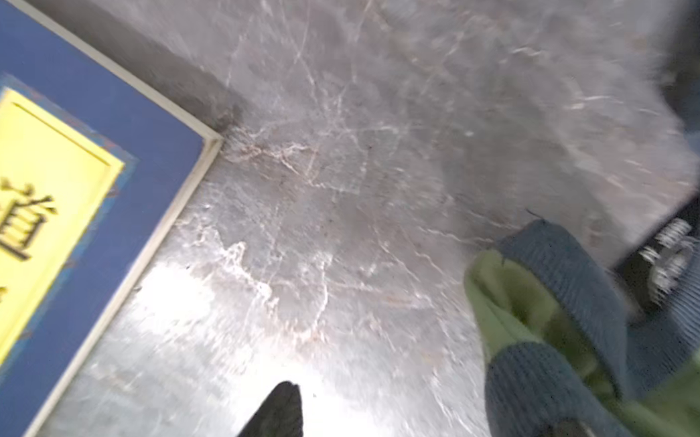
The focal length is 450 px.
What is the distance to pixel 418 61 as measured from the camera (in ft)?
0.42

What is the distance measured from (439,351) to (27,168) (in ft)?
0.40

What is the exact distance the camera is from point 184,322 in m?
0.14

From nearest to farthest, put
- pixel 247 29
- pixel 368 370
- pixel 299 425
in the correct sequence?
pixel 299 425 → pixel 247 29 → pixel 368 370

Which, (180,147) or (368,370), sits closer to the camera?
(180,147)

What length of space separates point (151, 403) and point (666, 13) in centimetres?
19.5

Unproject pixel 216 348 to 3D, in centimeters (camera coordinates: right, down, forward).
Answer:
(-3.9, 3.5, 14.5)

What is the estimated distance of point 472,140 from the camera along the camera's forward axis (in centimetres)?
13.5

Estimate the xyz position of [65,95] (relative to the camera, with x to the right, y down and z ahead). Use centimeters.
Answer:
(-6.7, -2.8, 11.4)

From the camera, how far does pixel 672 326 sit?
0.14 metres

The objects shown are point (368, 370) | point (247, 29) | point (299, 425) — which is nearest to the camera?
point (299, 425)

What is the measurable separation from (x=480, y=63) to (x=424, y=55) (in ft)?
0.06

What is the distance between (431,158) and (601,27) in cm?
6.7

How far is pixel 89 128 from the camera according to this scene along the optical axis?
0.379 feet

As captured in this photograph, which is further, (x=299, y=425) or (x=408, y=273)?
(x=408, y=273)

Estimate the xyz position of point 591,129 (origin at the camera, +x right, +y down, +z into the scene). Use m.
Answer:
(0.078, -0.027, 0.135)

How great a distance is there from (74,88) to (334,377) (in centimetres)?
10.3

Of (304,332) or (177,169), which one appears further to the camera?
(304,332)

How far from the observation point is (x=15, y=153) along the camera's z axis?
4.60 inches

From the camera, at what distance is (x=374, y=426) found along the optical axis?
153 millimetres

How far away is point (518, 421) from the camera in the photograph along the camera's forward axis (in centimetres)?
8.6

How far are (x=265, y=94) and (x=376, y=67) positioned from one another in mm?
33

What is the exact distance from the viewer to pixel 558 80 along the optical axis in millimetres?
131
